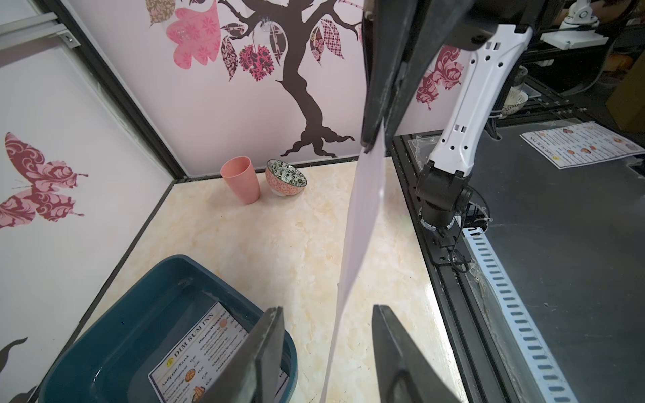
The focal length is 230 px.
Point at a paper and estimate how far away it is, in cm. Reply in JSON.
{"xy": [581, 144], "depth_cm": 59.1}
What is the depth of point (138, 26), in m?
0.534
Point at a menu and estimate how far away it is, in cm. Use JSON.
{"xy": [193, 364], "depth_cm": 38.3}
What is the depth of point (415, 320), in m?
0.382
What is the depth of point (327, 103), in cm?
66.8
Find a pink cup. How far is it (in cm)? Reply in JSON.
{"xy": [238, 172], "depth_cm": 61.7}
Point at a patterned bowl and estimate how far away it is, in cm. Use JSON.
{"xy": [283, 188], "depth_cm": 58.5}
